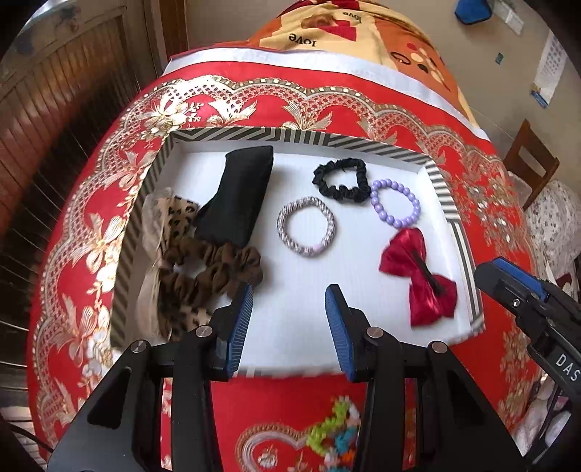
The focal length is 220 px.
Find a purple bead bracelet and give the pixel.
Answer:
[397,222]

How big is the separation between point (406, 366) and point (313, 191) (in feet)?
0.623

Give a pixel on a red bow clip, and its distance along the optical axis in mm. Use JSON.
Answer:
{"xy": [418, 276], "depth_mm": 181}

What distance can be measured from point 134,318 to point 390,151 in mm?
315

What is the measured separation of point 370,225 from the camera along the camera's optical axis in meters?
0.218

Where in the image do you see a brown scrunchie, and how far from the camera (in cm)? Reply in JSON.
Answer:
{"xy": [218, 269], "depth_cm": 16.0}

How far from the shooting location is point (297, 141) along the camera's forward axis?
0.233m

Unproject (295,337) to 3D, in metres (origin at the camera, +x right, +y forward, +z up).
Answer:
(0.006, 0.164, -0.078)

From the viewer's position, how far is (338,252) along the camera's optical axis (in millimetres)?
200

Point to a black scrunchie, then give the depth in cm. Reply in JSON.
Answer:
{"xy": [321, 180], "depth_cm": 22.4}

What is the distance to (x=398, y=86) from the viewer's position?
0.289 meters

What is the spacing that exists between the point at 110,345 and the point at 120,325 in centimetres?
2.0

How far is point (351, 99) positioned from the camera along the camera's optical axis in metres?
0.279

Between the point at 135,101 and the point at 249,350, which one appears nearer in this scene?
the point at 249,350

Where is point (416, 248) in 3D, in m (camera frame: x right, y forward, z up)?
(0.126, 0.193, -0.010)

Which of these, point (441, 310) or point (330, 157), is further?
point (330, 157)

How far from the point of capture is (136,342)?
6.6 centimetres

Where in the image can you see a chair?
(519, 150)

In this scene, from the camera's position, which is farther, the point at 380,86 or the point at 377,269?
the point at 380,86

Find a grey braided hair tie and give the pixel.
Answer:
(283, 227)

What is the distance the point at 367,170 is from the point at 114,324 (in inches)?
11.72

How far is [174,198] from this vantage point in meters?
0.173

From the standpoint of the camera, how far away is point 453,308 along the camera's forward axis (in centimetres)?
17.4
